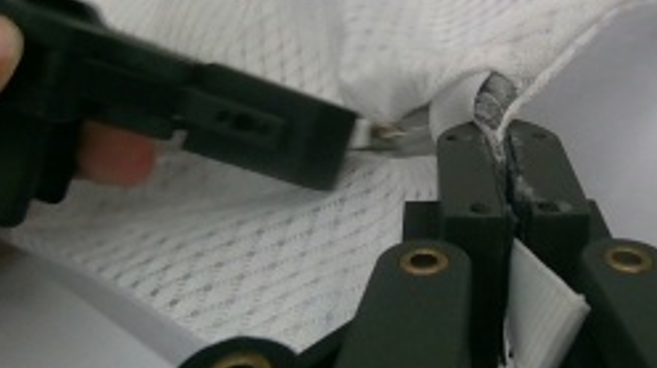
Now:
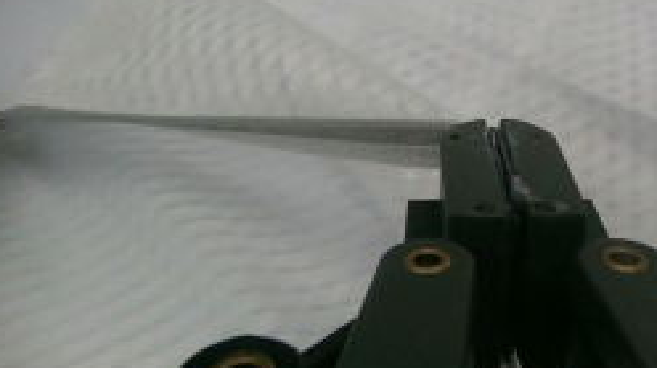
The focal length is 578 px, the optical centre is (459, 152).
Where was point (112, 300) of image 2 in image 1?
hidden
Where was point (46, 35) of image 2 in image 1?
out of view
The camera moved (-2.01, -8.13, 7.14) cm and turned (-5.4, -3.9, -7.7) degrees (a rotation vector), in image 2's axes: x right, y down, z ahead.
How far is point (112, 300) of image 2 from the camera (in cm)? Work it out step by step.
Same point in image 1: hidden, so can't triangulate
Depth ~ 13.6 cm
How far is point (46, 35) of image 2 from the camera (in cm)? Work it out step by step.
Same point in image 1: out of view, so can't triangulate
Depth ~ 20.1 cm
